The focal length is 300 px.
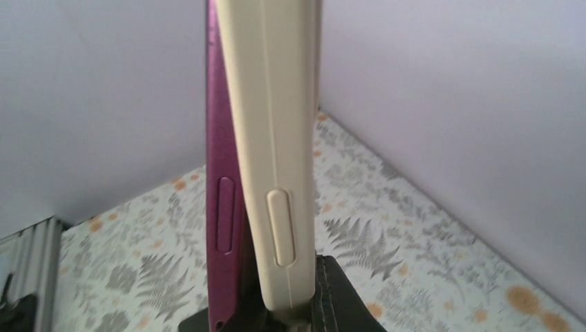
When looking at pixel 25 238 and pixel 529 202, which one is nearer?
pixel 529 202

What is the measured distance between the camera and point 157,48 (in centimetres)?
61.3

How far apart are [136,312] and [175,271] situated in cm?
8.8

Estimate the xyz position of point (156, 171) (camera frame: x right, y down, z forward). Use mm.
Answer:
(-362, 8, 777)

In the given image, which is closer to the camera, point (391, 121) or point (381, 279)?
point (381, 279)

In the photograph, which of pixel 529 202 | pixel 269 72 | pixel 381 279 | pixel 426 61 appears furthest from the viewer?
pixel 381 279

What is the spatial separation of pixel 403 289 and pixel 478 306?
10.3 cm

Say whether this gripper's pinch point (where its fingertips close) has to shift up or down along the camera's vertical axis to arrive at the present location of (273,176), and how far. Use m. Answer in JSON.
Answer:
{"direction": "up", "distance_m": 0.033}

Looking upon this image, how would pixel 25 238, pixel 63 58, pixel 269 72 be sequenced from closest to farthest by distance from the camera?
pixel 269 72
pixel 63 58
pixel 25 238

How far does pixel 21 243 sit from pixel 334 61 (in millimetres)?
830

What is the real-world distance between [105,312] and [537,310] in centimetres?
68.7

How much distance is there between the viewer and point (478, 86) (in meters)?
0.383

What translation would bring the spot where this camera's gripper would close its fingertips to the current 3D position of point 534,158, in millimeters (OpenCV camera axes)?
(291, -46, 262)

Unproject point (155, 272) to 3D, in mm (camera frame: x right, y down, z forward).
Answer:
(-264, 197, 561)

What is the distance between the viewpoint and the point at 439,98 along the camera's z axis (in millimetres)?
451

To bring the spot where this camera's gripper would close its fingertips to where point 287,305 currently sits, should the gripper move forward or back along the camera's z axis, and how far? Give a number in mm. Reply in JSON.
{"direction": "back", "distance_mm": 32}

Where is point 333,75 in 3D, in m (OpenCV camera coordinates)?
(0.094, -0.224, 0.716)

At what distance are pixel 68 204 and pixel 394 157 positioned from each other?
0.778m

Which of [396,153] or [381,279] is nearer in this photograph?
[381,279]

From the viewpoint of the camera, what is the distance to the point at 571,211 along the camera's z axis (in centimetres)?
34.7

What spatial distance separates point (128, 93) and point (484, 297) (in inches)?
29.90

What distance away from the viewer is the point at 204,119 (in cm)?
75.5

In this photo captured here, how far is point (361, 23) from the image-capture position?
1.754 feet

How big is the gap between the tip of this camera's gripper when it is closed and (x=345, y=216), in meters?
0.494

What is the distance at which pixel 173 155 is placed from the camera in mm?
773

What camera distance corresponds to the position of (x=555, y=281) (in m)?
0.410

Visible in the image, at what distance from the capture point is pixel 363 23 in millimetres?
530
